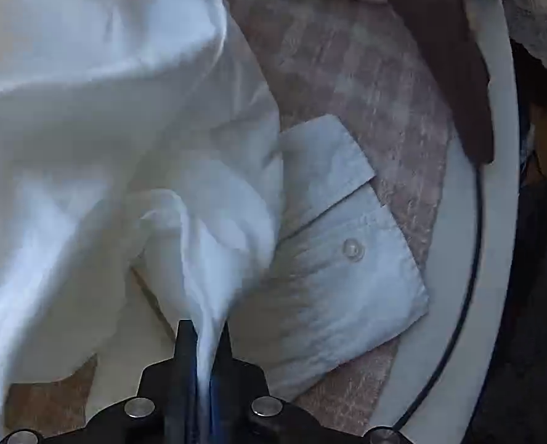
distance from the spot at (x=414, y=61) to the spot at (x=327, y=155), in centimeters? about 10.5 cm
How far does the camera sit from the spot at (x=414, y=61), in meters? about 0.224 m
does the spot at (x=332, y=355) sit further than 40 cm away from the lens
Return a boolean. false
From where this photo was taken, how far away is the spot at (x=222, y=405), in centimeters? about 7.8 cm
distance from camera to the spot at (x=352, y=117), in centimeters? about 20.2 cm
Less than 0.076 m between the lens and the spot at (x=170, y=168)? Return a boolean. false
